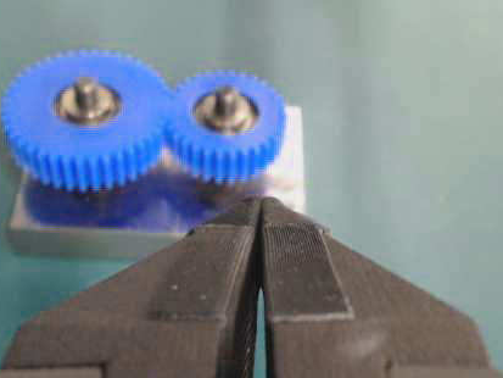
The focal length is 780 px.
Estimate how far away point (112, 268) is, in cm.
41.2
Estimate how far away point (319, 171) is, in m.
0.474
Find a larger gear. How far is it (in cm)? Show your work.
Location: (83, 114)
Edges: (3, 121), (162, 121)
Apparent size = 162 - 3 = 159 px
Actual size ~ 7.8 cm
Distance = focal length * actual size / apparent size = 780 * 7.8 / 159 = 38.3 cm
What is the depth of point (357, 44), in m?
0.558
